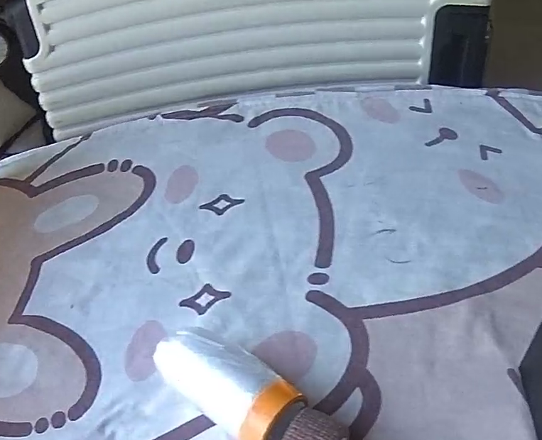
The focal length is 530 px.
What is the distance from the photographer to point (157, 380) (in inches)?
13.18

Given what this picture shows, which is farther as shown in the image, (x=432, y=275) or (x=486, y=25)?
(x=486, y=25)

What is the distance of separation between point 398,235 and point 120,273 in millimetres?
220

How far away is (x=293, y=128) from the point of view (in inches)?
20.28

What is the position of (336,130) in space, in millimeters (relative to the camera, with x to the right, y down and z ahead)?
(61, -88, 508)

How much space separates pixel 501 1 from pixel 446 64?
2.997ft

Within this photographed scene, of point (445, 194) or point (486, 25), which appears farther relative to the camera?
point (486, 25)

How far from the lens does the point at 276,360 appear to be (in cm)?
33.3

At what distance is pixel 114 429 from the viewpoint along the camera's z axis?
31.2 cm

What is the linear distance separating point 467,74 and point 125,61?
1.211 feet

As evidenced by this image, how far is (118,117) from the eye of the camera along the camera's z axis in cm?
56.8

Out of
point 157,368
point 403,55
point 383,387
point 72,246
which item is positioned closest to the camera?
point 383,387

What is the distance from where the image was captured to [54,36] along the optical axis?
48.9 cm

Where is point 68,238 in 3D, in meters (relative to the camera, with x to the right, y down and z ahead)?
(-0.182, 0.010, 0.455)

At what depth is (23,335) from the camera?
0.38 metres

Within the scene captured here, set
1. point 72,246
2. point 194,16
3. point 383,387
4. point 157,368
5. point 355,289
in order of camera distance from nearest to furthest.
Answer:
point 383,387, point 157,368, point 355,289, point 72,246, point 194,16

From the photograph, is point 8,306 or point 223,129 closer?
point 8,306

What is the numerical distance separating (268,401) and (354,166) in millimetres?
259

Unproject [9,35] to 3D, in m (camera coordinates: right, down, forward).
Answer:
(-0.269, -0.207, 0.483)

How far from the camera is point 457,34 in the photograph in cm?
52.2

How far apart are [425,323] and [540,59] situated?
0.92m

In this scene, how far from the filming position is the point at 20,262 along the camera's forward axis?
44.6cm

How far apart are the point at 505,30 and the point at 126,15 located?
0.95 m
